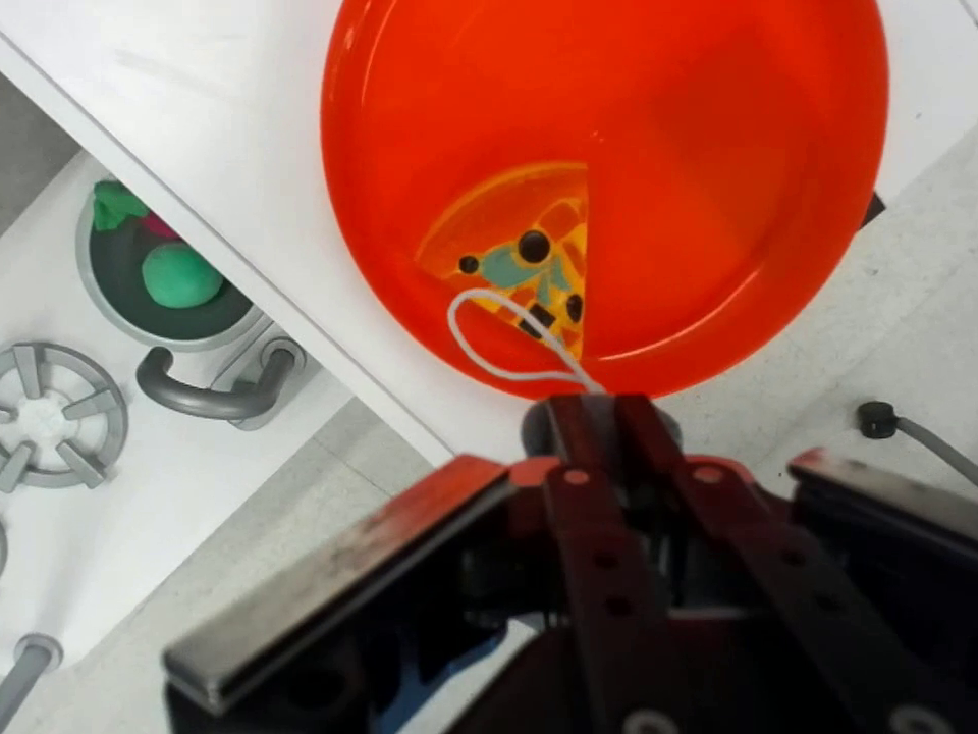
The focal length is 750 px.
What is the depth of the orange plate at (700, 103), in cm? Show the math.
Actual size: about 17.5 cm
Edges: (332, 198), (870, 198)
Size in pixels = 870 - 332 = 538 px
Distance = focal length * actual size / size in pixels = 750 * 17.5 / 538 = 24.4 cm
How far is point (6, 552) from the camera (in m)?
0.71
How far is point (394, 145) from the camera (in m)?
0.25
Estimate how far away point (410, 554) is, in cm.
10.5
